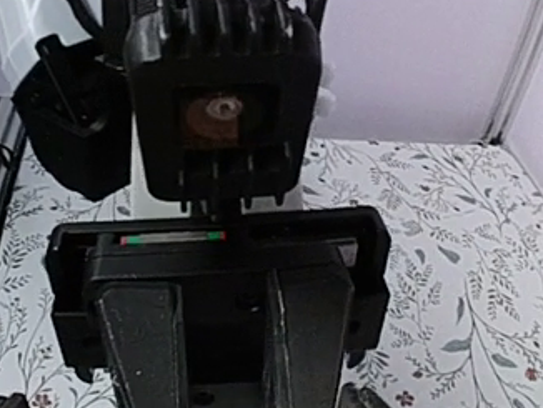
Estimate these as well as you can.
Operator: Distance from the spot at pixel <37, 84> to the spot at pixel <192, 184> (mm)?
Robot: approximately 176 millimetres
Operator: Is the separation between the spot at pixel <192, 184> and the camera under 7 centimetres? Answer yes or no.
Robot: no
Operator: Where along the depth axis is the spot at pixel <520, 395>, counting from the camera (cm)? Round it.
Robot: approximately 51 centimetres
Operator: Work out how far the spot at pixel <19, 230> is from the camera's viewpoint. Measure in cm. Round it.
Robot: approximately 55 centimetres
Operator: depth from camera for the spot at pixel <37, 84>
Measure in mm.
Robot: approximately 257 millimetres
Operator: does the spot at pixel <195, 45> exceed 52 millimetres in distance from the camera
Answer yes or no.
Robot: yes
